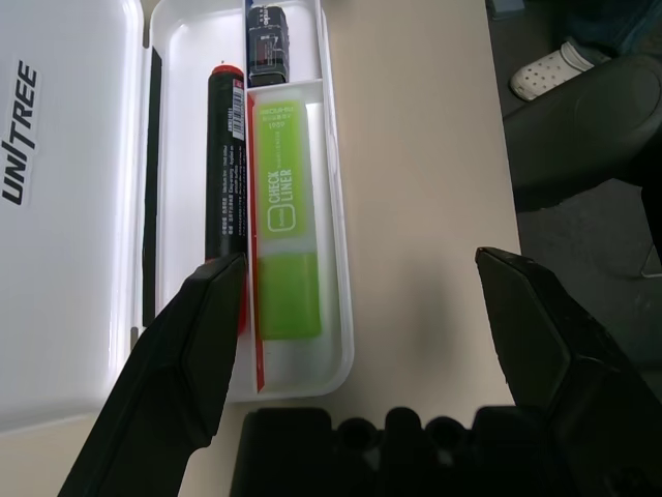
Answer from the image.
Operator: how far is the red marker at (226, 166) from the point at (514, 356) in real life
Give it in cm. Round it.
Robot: Roughly 13 cm.
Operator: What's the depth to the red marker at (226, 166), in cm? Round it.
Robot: The depth is 17 cm.
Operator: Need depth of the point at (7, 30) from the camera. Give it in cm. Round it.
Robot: Approximately 14 cm.
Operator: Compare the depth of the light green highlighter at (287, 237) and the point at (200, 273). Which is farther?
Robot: The light green highlighter at (287, 237), by depth.
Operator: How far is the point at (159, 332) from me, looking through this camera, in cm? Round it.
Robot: It's about 8 cm away.
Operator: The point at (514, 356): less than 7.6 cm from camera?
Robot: No.
